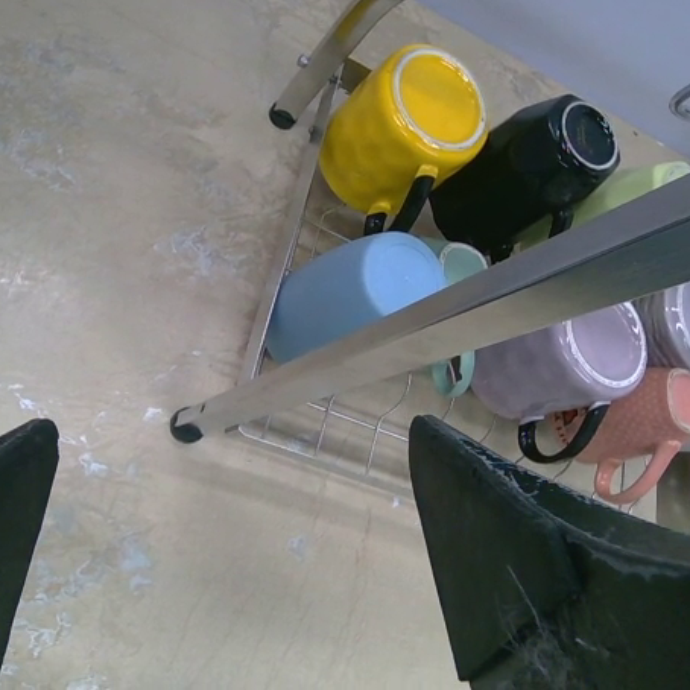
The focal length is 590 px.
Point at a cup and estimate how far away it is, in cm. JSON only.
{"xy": [667, 412], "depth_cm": 37.4}
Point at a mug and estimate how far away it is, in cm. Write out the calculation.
Pixel: (411, 123)
Endpoints: (345, 201), (463, 66)
Size in pixels = √((463 − 345)² + (201 − 66)²) = 179 px
Physical size ≈ 11.3 cm
Distance from the camera = focal length × physical size / size in pixels = 590 × 11.3 / 179 = 37.2 cm
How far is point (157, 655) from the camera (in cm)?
35.3
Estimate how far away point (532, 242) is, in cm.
43.0
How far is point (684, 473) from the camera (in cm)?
45.5
